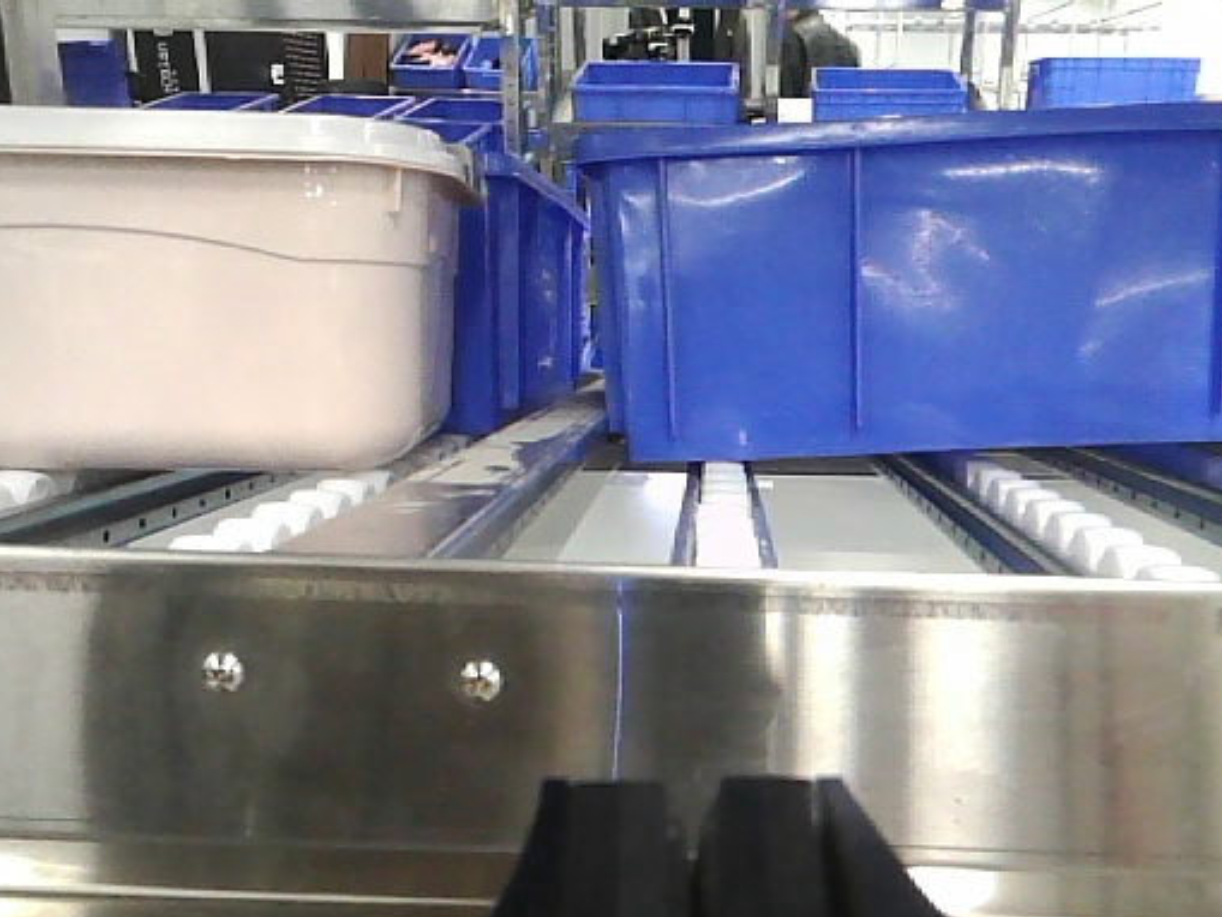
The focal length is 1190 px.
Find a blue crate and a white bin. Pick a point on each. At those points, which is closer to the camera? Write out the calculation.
Blue crate: at (1019, 279), depth ≈ 61.6 cm
White bin: at (164, 289), depth ≈ 49.9 cm
Compare the depths: 49.9 < 61.6
Closer to the camera: white bin
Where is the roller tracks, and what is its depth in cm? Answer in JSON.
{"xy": [272, 514], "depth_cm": 47.5}
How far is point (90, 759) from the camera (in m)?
0.257
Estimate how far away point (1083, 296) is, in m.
0.620
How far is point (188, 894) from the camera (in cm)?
26.3
